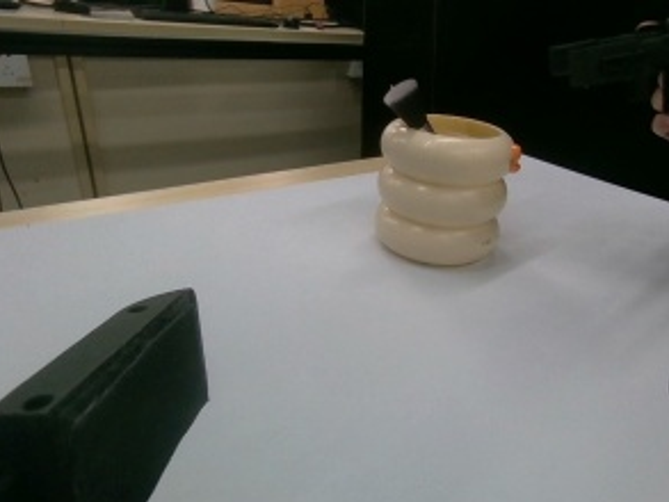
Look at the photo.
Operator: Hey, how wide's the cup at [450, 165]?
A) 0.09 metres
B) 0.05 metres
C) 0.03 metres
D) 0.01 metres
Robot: A
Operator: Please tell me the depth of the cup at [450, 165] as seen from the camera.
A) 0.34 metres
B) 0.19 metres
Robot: A
